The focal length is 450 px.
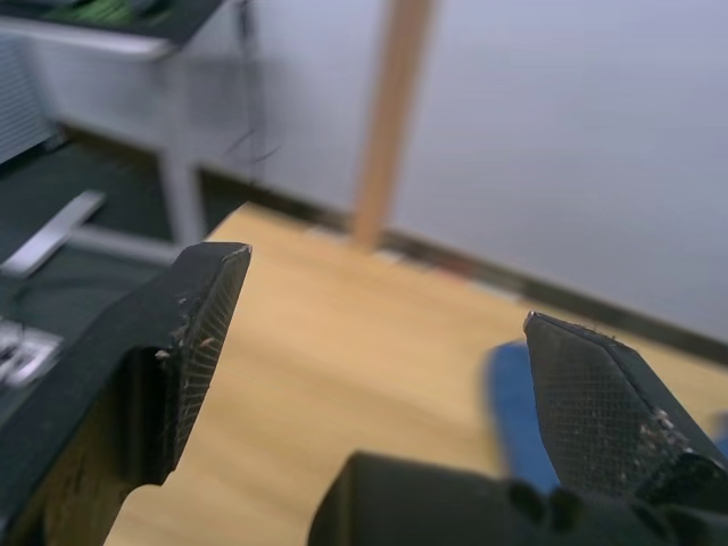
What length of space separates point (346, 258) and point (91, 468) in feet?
1.032

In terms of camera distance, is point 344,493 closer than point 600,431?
Yes

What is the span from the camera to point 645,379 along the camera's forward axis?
0.237 ft

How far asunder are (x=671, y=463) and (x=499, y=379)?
20.5 centimetres

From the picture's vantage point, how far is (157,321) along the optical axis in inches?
2.54

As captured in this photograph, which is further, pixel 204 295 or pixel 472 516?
pixel 204 295

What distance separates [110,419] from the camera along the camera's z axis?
0.208ft

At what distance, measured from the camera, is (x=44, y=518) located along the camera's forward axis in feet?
0.173

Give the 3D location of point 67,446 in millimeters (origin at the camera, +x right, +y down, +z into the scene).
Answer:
(-38, 22, 57)

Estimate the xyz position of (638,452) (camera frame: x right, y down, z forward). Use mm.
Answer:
(41, 27, 65)

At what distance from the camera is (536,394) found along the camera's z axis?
97 millimetres

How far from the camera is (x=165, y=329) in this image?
0.063m

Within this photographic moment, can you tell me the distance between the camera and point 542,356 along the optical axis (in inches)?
3.77

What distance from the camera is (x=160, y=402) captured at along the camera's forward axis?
6.5 cm

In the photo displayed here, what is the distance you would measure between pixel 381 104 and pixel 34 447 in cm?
29.2

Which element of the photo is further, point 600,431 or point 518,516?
point 600,431

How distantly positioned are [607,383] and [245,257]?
72mm

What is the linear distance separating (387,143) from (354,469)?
292 mm

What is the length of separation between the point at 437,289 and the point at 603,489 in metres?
0.266

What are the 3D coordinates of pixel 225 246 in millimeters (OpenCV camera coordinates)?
(-28, -5, 90)

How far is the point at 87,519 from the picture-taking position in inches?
2.50
